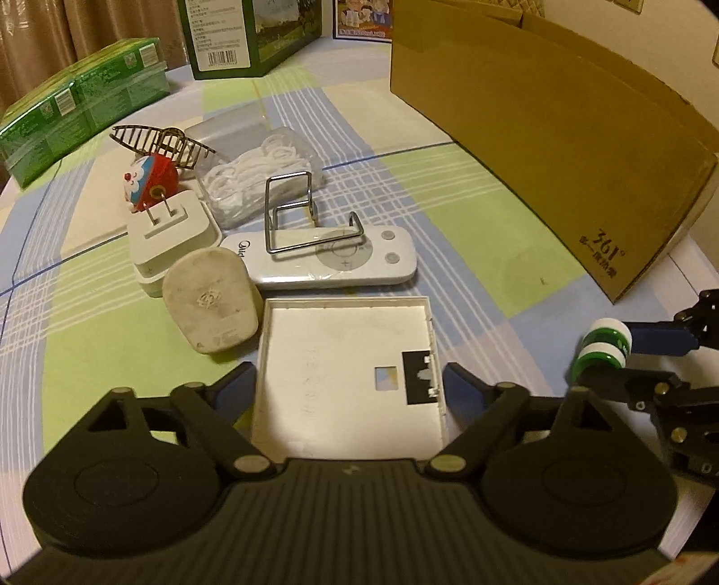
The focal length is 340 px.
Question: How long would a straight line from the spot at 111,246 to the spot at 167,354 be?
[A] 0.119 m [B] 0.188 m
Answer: [A]

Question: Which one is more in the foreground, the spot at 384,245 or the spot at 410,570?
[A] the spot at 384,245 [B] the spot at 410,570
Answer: [B]

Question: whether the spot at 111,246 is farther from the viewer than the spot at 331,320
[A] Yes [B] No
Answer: [A]

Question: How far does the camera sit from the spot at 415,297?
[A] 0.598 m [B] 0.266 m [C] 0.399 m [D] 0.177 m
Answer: [D]

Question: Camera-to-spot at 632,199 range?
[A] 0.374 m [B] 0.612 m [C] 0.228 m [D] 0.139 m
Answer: [D]

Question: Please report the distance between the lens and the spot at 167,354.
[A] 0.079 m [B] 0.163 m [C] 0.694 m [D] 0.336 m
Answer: [B]

